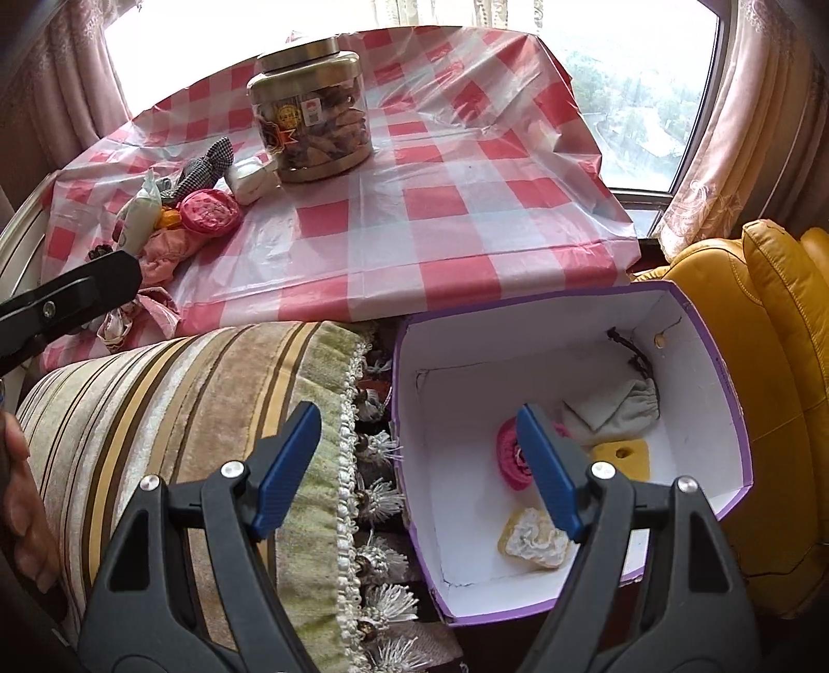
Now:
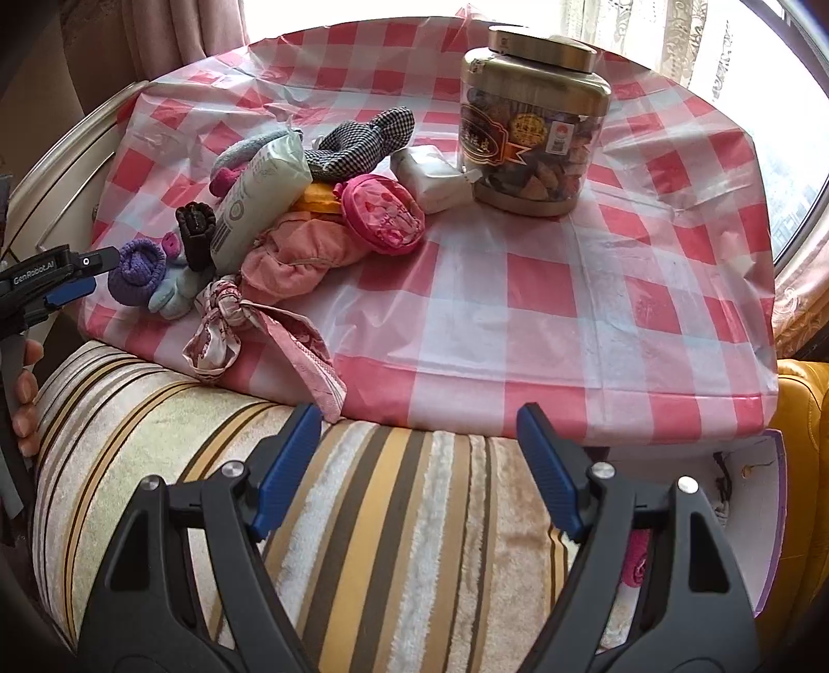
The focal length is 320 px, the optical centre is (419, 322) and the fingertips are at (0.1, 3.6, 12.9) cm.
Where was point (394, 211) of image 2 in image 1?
[212, 207]
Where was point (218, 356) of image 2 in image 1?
[117, 330]
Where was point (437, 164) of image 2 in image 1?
[251, 168]
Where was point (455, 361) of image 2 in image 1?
[251, 286]
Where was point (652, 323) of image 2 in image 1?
[430, 214]
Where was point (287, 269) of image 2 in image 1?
[152, 265]
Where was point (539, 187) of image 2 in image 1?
[318, 154]
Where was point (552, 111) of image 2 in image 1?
[304, 94]
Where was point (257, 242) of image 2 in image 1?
[137, 256]
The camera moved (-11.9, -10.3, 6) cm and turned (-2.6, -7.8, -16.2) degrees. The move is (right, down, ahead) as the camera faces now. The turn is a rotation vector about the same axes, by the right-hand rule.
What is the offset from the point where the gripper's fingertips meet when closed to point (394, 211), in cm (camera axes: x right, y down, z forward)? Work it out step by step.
Same point in image 1: (212, 207)
Lens distortion: too large to triangulate
Depth by eye ≈ 22.9 cm
Right of the camera ≈ -1.9 cm
Down from the camera ≈ -8.3 cm
From the fingertips = (right, down, depth) - fingertips = (-1.9, -8.3, 22.9) - (0.1, 3.6, 12.9) = (-2.0, -11.9, 10.0) cm
Between the fingers? no
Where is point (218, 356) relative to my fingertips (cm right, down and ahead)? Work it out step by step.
Same point in image 1: (117, 330)
Lens distortion: too large to triangulate
Depth by eye ≈ 18.1 cm
Right of the camera ≈ -13.4 cm
Down from the camera ≈ 2.3 cm
From the fingertips = (right, down, depth) - fingertips = (-13.4, 2.3, 18.1) - (0.1, 3.6, 12.9) = (-13.5, -1.3, 5.2) cm
Between the fingers? no
